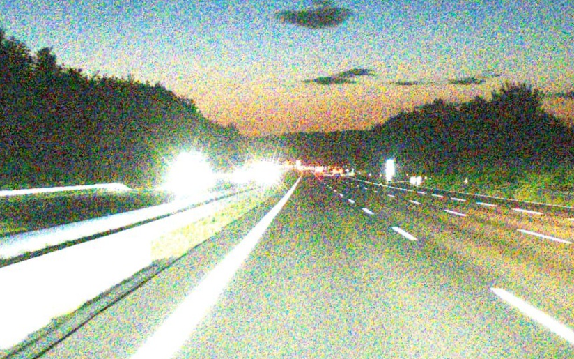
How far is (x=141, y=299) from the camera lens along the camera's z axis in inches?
544

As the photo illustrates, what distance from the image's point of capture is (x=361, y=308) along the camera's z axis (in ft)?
43.2

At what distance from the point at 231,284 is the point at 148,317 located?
3.84 m

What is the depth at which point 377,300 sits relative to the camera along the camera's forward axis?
1379 centimetres

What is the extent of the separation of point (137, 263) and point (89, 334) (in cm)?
812

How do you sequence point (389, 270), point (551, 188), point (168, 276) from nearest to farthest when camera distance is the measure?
point (168, 276) < point (389, 270) < point (551, 188)

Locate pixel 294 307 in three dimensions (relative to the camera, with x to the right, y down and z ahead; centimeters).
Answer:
(9, 144, 1325)

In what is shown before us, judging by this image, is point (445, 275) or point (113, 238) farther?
point (445, 275)

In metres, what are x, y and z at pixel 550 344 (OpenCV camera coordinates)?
(2.46, 1.46, 10.41)

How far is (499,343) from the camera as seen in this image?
1053 cm

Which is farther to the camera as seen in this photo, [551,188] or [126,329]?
[551,188]

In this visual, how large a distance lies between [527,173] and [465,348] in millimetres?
68143

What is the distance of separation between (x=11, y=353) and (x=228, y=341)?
1983 mm

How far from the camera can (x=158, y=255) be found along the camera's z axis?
69.1 ft

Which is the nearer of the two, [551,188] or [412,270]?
[412,270]

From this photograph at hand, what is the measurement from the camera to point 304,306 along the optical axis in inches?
520

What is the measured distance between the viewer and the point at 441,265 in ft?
62.6

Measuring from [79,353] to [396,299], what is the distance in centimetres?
575

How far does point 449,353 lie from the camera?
389 inches

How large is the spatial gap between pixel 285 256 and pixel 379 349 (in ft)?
37.6

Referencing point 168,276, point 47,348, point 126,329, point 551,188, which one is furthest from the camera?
point 551,188

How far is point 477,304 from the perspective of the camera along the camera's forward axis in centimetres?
1346

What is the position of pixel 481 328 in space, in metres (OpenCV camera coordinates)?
(1.98, 1.45, 11.39)
